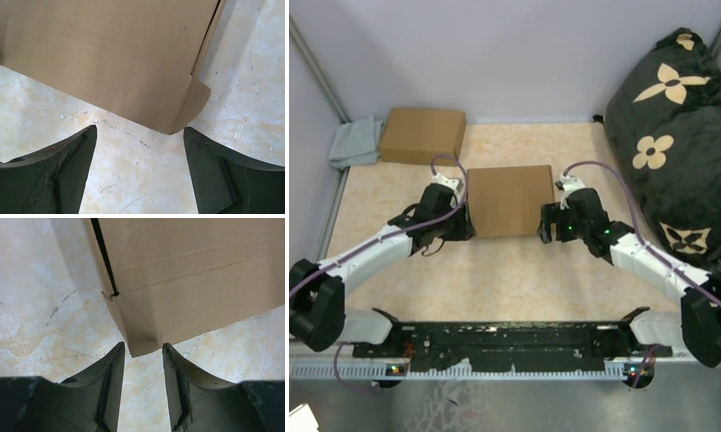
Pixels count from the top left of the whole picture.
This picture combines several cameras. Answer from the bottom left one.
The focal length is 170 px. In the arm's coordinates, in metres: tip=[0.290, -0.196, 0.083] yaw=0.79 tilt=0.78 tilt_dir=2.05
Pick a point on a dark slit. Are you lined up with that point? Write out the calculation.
Dark slit: pixel (104, 258)
Where the gripper would land if lowered straight down: (143, 345)
Gap right in the image ≈ -0.032 m
Gap up in the image ≈ 0.072 m
Image right, in the arm's axes = (cos(yaw), sin(yaw)) = (cos(0.79), sin(0.79)) = (0.704, 0.710)
Image up, in the arm's axes = (-sin(yaw), cos(yaw)) = (-0.710, 0.704)
Move = gap right · image right + gap up · image up = -0.032 · (0.704, 0.710) + 0.072 · (-0.710, 0.704) = (-0.074, 0.028) m
New position = tip + move = (0.290, -0.196) + (-0.074, 0.028) = (0.216, -0.168) m
Distance to move = √((-0.074)² + 0.028²) = 0.079 m
Lined up (within 0.02 m)? 0.079 ≥ 0.02, so no
